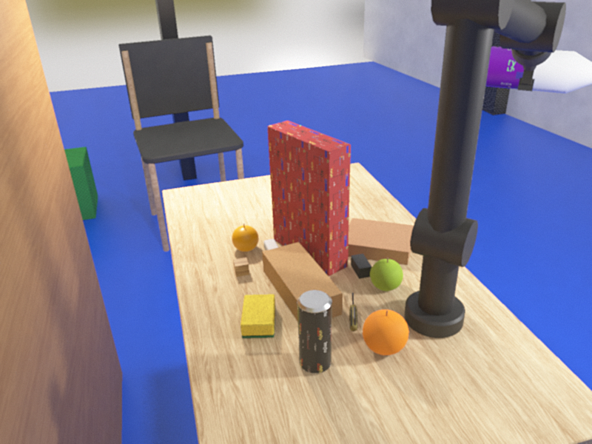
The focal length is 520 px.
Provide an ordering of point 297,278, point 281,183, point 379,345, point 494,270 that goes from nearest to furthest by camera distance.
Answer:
point 379,345
point 297,278
point 281,183
point 494,270

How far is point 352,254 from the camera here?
44.66 inches

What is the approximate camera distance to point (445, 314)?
0.91 m

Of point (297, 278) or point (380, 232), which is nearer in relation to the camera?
point (297, 278)

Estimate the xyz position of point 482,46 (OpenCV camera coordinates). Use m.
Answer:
(0.245, -0.230, 0.684)

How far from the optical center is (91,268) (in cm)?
146.3

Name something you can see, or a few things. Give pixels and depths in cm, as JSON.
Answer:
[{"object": "screwdriver", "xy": [353, 316], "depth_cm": 94.5}, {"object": "sponge", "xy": [258, 316], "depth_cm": 92.6}, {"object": "box", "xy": [311, 192], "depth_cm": 103.1}]

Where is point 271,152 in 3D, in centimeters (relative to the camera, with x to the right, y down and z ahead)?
(-5.1, -14.5, 109.6)

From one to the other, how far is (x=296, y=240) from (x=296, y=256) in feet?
0.27

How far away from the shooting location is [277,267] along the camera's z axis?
3.357 ft

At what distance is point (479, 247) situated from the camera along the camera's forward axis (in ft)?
7.68

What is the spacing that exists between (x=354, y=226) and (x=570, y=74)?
55.7 cm

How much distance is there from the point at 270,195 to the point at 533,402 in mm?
836

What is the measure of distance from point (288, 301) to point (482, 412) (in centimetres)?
38.4

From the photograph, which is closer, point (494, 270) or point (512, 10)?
point (512, 10)

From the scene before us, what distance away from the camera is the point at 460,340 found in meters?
0.90

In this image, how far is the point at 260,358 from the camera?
2.880ft

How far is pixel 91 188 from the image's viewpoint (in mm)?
2692
